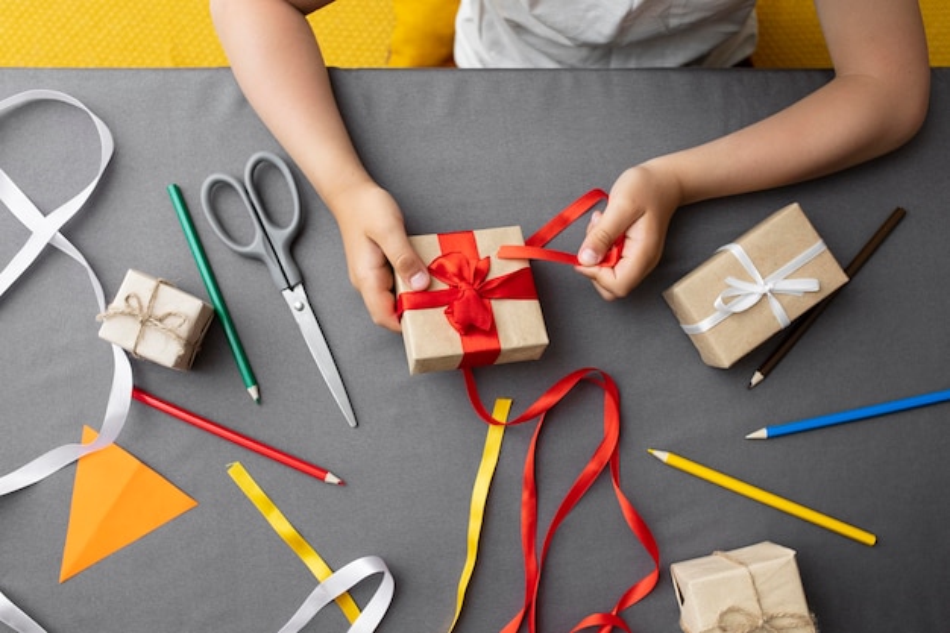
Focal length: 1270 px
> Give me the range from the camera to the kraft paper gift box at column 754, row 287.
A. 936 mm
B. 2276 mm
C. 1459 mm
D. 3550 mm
A.
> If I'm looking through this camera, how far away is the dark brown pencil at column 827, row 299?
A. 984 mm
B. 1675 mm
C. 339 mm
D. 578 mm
A.
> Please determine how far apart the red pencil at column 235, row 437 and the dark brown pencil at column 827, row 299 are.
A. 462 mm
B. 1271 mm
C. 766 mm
A.
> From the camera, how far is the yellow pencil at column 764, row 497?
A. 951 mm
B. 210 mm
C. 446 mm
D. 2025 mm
A.
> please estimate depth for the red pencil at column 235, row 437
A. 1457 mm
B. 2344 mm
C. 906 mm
C.
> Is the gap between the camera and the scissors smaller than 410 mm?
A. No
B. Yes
A.
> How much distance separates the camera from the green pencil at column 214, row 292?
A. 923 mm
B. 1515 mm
A.
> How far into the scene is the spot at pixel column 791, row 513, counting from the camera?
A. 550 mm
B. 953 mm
B.
